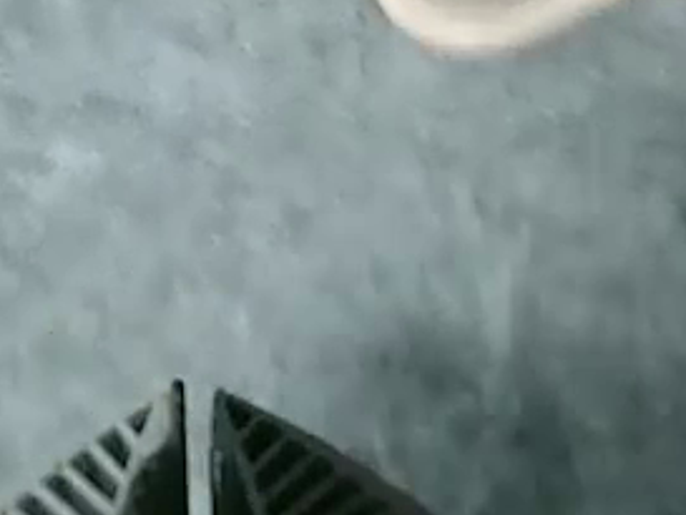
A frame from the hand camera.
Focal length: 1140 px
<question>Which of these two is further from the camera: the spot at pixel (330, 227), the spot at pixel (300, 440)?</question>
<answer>spot at pixel (330, 227)</answer>
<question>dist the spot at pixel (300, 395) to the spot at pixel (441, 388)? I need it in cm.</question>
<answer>2</answer>
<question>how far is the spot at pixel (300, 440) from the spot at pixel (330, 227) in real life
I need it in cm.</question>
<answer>5</answer>
